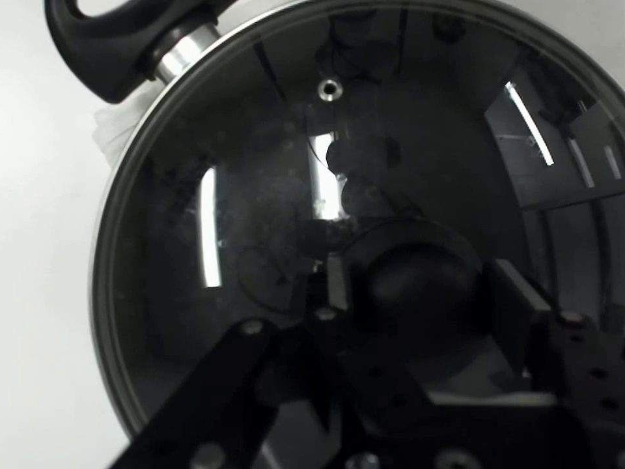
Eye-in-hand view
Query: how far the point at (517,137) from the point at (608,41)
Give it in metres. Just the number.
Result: 0.148
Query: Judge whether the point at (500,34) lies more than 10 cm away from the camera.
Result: Yes
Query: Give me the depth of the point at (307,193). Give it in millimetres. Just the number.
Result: 204
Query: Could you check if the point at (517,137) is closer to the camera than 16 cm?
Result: No
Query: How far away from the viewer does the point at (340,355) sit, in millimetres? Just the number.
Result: 101
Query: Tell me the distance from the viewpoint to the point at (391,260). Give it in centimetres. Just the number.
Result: 15.6
